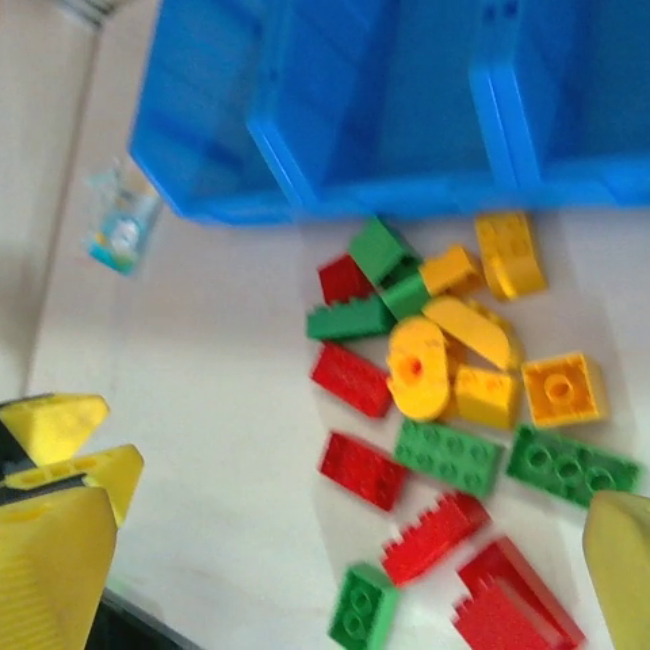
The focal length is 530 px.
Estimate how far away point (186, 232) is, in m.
0.55
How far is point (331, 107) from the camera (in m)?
0.37
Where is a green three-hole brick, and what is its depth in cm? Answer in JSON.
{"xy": [362, 622], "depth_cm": 33.1}
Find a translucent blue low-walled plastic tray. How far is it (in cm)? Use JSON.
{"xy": [286, 109], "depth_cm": 34.0}
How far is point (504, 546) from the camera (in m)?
0.29
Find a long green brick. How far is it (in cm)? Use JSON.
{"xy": [566, 467], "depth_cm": 28.1}
